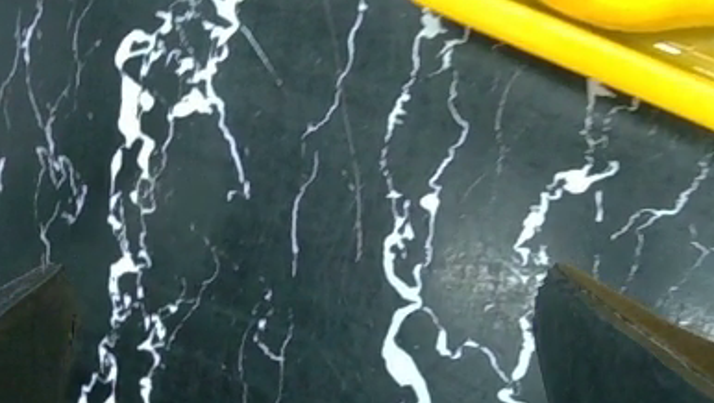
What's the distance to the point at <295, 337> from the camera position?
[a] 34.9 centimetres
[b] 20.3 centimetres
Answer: [a] 34.9 centimetres
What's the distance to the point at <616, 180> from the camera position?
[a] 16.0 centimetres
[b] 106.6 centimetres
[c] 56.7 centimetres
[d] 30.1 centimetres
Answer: [d] 30.1 centimetres
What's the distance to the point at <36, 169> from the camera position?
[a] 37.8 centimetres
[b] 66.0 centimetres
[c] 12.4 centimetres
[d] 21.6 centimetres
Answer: [a] 37.8 centimetres
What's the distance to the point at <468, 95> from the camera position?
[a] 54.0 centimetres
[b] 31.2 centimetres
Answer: [b] 31.2 centimetres
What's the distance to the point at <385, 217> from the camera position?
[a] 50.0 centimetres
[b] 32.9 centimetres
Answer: [b] 32.9 centimetres
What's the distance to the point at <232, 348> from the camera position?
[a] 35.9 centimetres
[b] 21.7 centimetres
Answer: [a] 35.9 centimetres
